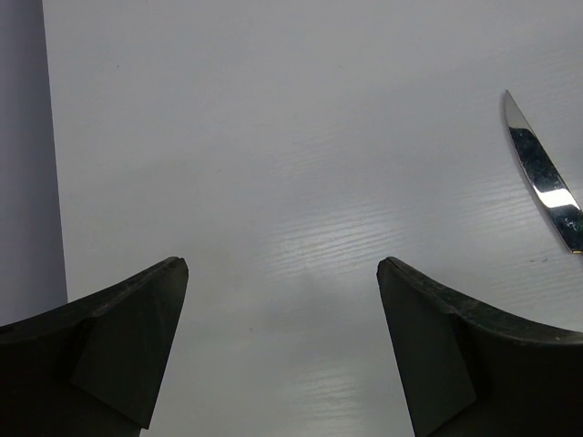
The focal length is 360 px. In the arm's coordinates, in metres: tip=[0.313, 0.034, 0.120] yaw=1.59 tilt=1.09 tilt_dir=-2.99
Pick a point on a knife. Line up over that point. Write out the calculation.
Knife: pixel (561, 207)
Going straight down, the gripper lands at: (326, 273)
Gap right in the picture ≈ 0.151 m
Gap up in the picture ≈ 0.037 m
Picture right, in the arm's axes = (cos(yaw), sin(yaw)) = (cos(1.59), sin(1.59)) = (-0.019, 1.000)
Picture up, in the arm's axes = (-sin(yaw), cos(yaw)) = (-1.000, -0.019)
Move = gap right × picture right + gap up × picture up = 0.151 × (-0.019, 1.000) + 0.037 × (-1.000, -0.019) = (-0.040, 0.150) m
Goal = tip + move = (0.313, 0.034) + (-0.040, 0.150) = (0.273, 0.184) m
Length of the move = √((-0.040)² + 0.150²) = 0.155 m
Lined up already (within 0.02 m)? 0.155 ≥ 0.02, so no
